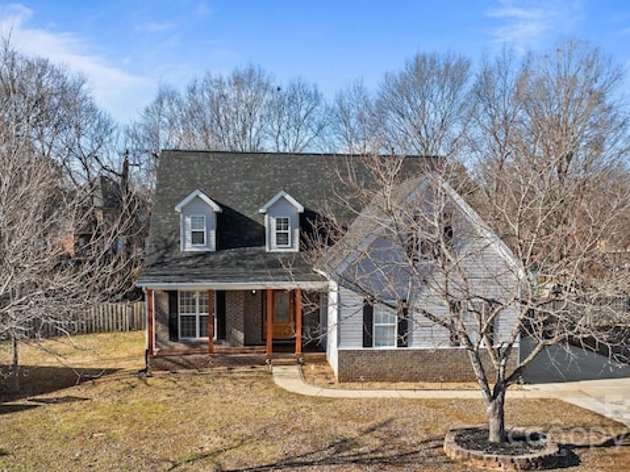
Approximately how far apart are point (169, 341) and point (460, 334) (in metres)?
10.9

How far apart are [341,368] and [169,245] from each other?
7.24 metres

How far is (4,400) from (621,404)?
613 inches

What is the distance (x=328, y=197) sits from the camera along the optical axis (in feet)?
64.9

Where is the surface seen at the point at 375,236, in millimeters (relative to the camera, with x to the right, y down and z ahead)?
(1624, 0, 14549)

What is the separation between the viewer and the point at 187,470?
9371 mm

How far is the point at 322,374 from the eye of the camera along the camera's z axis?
52.6 ft

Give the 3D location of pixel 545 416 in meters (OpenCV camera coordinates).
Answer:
(5.32, 4.16, 12.49)

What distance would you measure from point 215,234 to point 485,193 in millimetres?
9485

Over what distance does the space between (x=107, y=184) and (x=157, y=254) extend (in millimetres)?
20100

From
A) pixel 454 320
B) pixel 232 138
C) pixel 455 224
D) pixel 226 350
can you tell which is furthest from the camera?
pixel 232 138

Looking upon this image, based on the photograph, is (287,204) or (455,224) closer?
(455,224)

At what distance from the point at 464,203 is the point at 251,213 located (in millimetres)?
8034

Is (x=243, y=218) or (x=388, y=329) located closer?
(x=388, y=329)

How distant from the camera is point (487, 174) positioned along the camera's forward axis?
14.6m

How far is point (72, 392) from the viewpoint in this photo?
1435cm

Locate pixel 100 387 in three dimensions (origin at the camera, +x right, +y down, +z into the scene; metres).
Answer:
(-5.84, 4.12, 14.82)

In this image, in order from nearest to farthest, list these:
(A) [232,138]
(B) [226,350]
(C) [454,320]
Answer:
1. (C) [454,320]
2. (B) [226,350]
3. (A) [232,138]

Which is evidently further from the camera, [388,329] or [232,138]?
[232,138]

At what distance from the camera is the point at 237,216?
62.8 ft

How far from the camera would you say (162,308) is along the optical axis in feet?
58.0

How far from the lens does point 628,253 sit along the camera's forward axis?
1151cm

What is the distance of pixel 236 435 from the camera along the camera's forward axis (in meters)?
11.0
